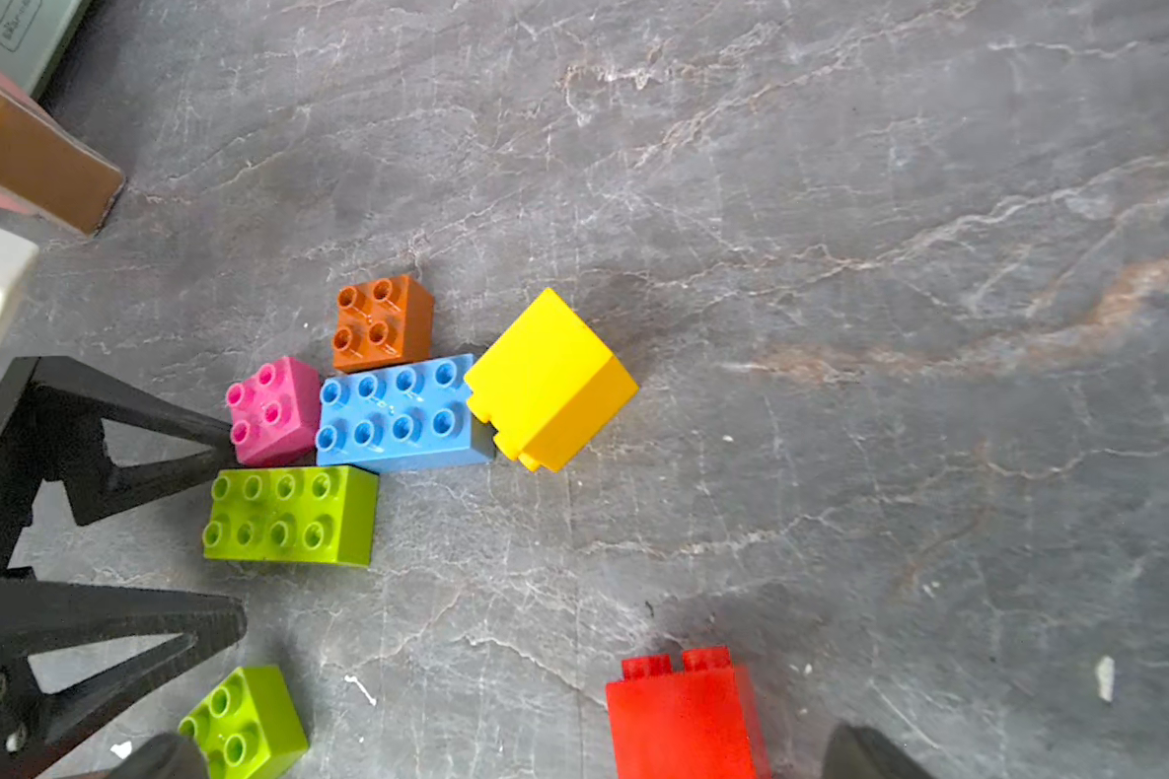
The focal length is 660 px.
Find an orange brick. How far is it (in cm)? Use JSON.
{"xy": [385, 312], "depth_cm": 24.8}
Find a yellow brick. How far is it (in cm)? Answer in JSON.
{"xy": [548, 382], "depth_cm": 19.7}
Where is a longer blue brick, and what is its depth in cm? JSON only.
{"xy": [398, 423], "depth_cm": 22.8}
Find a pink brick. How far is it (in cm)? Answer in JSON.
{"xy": [272, 402], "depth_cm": 25.5}
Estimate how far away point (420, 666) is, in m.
0.222
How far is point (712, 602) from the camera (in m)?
0.190
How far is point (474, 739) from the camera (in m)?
0.208
